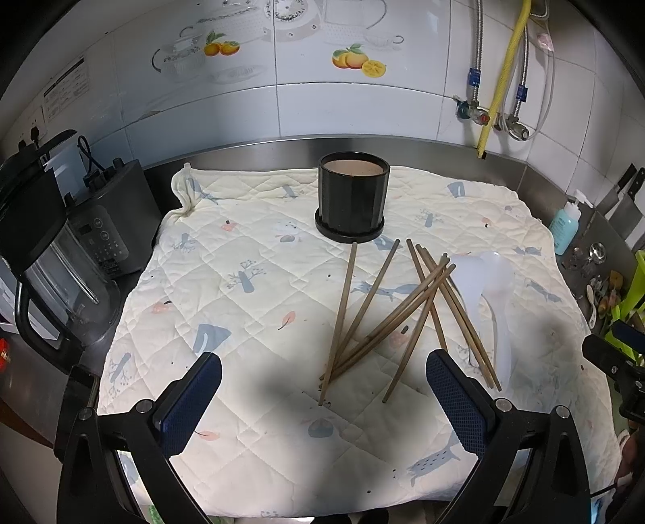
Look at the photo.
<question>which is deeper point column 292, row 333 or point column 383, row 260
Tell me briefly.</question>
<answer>Point column 383, row 260 lies farther out.</answer>
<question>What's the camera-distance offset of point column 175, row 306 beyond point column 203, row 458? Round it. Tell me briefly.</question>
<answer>Roughly 12 cm farther from the camera.</answer>
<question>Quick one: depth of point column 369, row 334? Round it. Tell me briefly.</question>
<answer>The depth is 27 cm.</answer>
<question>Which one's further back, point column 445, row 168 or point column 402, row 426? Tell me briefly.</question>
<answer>I'd go with point column 445, row 168.</answer>
